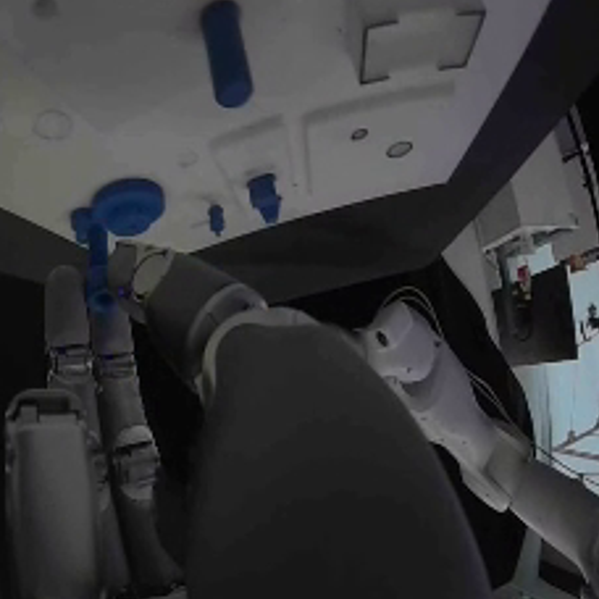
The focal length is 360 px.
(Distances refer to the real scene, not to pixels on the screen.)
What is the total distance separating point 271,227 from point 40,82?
0.29 meters

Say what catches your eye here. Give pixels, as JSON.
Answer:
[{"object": "peg", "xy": [95, 258]}]

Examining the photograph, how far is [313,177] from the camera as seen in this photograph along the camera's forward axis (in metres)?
0.32

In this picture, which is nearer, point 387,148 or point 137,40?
point 137,40

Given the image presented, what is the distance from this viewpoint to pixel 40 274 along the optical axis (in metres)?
0.32

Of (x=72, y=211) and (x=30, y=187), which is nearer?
(x=30, y=187)

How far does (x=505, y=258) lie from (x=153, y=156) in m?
1.92

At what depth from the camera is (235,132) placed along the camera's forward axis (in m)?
0.24

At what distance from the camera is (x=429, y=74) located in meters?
0.23

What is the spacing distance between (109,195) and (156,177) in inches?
1.52

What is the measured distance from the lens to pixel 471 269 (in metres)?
1.68

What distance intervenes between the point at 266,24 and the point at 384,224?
37.0 cm

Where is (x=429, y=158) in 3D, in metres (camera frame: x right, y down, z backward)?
(0.131, -0.111, -0.345)

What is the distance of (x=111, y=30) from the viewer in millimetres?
124

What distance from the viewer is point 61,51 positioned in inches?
4.74

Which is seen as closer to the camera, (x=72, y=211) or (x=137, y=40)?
(x=137, y=40)

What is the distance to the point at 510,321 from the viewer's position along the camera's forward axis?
70.38 inches

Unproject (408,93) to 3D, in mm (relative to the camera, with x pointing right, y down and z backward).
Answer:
(81, -116, -241)
